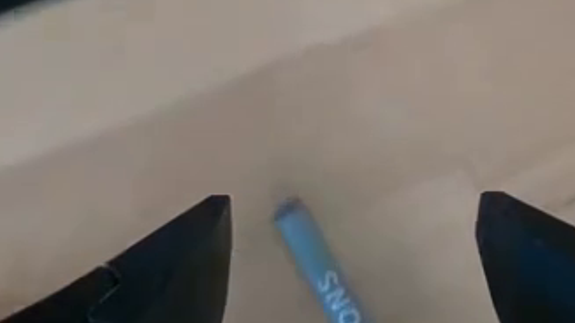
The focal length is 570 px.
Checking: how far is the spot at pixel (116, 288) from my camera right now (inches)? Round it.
3in
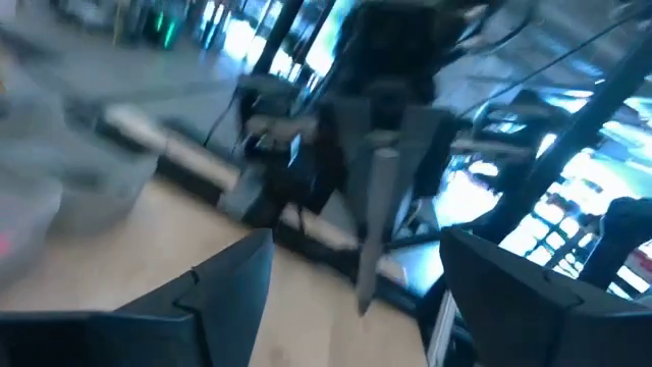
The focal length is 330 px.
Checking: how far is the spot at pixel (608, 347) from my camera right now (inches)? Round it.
2in
